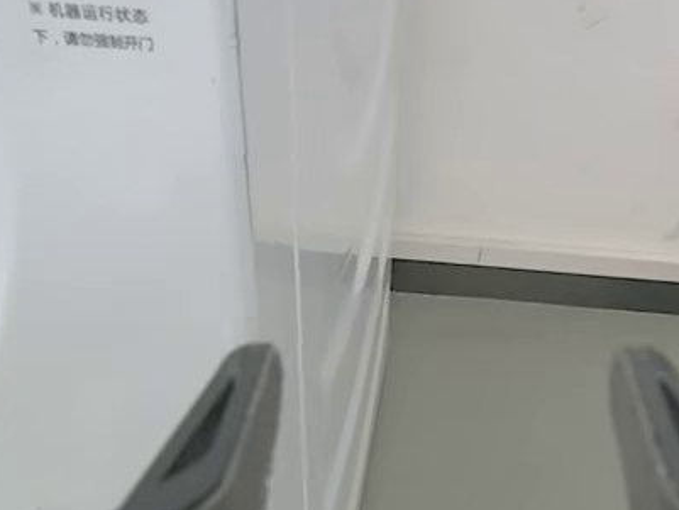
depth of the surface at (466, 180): 91.6 centimetres.
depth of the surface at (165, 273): 25.5 centimetres.
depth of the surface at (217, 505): 8.5 centimetres.
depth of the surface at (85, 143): 23.6 centimetres.
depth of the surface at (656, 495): 8.6 centimetres.
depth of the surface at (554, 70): 83.4 centimetres.
